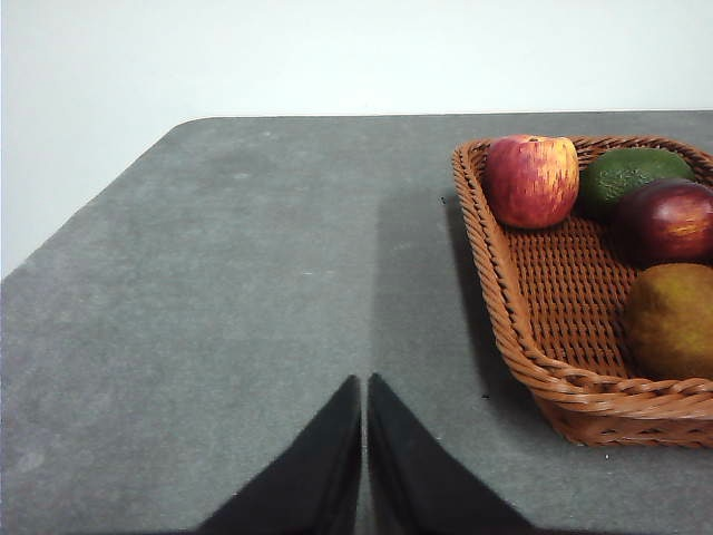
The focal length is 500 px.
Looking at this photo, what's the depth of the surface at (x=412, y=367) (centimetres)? I'd estimate 29.0cm.
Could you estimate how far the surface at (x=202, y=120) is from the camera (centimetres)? Around 70.4cm.
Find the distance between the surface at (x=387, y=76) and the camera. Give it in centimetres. The camera is 67.4cm from the surface at (x=387, y=76).
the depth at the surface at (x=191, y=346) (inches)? Estimated at 12.2in.
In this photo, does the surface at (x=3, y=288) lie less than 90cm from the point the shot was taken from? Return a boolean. true
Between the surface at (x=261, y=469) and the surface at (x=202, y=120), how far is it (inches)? About 22.9in apart.
